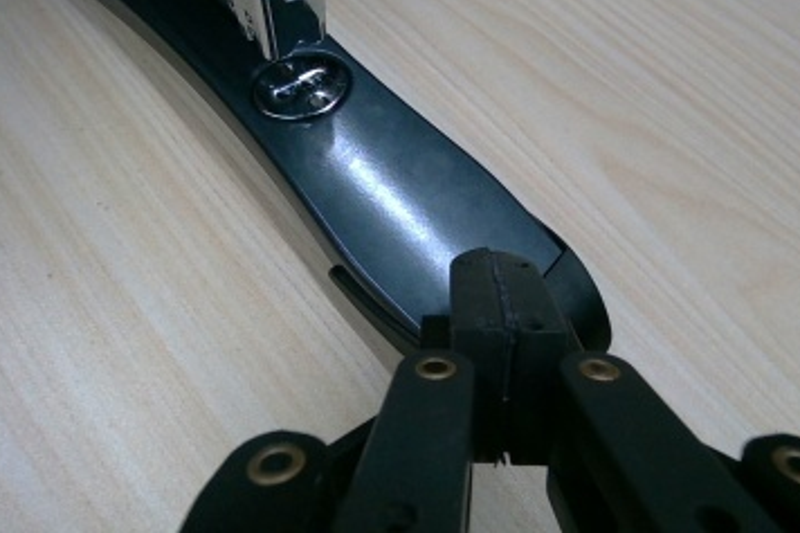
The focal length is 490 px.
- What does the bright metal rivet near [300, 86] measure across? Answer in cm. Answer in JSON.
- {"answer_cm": 2.7}
